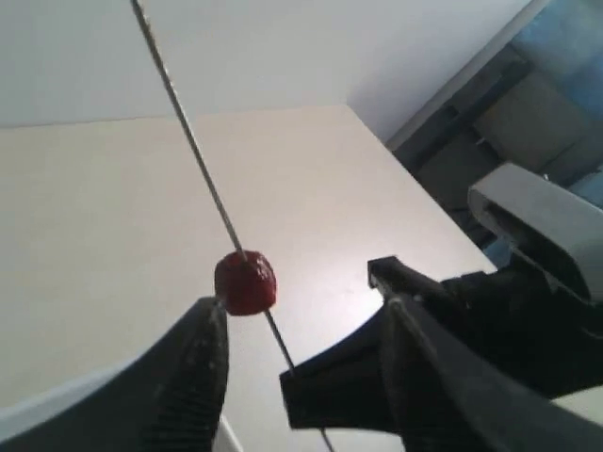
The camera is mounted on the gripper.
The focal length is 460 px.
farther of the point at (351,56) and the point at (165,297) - The point at (351,56).
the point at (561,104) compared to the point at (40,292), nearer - The point at (40,292).
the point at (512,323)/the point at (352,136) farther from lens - The point at (352,136).
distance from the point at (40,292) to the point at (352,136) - 24 in.
